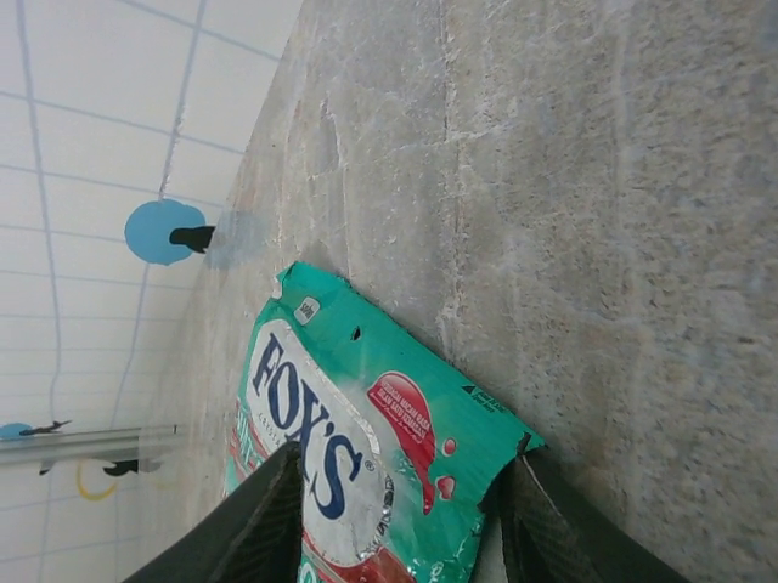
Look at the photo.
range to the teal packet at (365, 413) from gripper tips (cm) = 2.0
